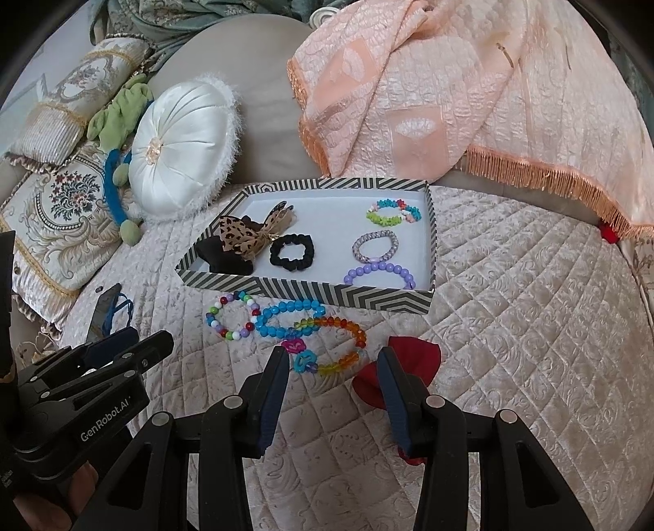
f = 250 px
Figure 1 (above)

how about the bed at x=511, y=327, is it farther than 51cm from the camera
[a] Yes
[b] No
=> [b]
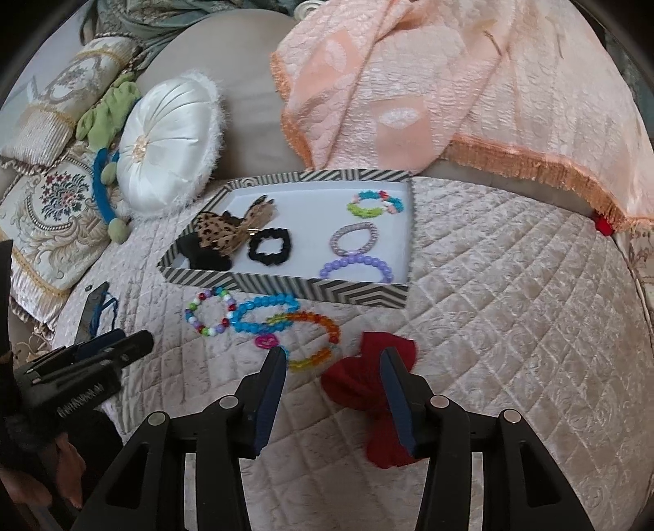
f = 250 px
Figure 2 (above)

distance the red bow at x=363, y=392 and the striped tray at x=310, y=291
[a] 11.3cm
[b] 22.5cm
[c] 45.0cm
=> [a]
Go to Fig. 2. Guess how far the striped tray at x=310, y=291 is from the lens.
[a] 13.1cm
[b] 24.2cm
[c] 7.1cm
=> [b]
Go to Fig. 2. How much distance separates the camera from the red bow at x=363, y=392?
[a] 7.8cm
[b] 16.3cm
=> [b]
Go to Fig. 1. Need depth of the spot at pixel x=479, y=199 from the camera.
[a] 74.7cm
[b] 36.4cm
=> [b]
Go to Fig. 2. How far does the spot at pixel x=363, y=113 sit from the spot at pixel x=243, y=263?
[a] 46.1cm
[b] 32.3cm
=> [b]
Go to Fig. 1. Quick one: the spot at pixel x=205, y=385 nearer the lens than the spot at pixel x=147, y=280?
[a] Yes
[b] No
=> [a]
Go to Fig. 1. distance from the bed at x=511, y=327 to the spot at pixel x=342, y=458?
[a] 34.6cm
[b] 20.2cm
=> [b]
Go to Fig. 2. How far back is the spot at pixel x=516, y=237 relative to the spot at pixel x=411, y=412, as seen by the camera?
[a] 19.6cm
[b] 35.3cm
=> [a]
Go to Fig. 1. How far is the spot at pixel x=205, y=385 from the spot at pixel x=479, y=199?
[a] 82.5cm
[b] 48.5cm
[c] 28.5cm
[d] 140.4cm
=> [b]
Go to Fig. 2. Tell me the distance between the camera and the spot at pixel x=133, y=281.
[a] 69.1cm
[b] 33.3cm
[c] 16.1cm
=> [b]
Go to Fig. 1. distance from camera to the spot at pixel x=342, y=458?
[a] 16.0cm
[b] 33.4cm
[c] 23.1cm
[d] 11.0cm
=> [a]
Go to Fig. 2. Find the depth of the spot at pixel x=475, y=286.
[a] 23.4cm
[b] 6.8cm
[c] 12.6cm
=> [a]
